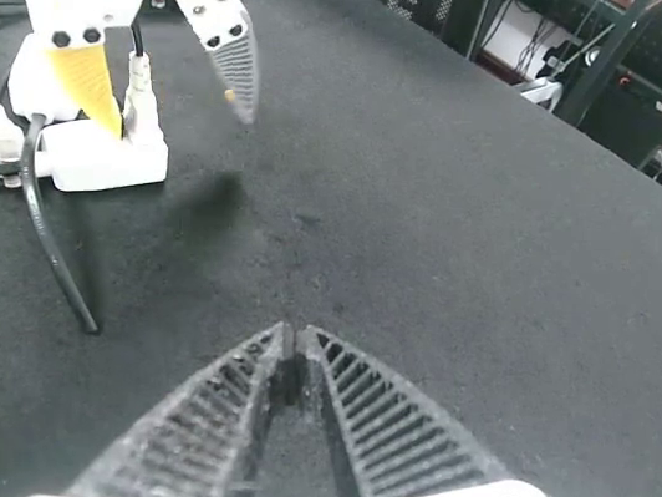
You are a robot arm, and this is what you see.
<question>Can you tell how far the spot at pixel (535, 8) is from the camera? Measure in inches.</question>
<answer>71.1 in</answer>
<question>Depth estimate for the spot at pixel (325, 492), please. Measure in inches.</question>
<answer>8.0 in</answer>
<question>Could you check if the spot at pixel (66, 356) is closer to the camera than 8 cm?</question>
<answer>no</answer>
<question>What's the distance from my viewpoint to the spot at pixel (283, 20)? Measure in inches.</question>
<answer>16.0 in</answer>
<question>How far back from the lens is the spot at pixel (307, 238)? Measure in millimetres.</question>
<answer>273 mm</answer>
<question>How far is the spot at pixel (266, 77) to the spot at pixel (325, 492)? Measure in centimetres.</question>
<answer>24.6 cm</answer>
